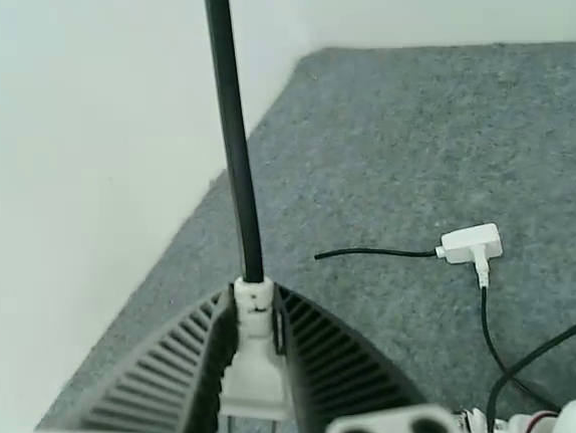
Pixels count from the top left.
The distance between the camera and the white two-prong plug at pixel [255, 363] comes out to 124 mm.
Along the camera's viewing axis, point [570, 397] is 340 mm out.
Between point [260, 287] and point [361, 64], the one more in the foreground is point [260, 287].
Looking through the camera, point [403, 18] is about 678 mm away.
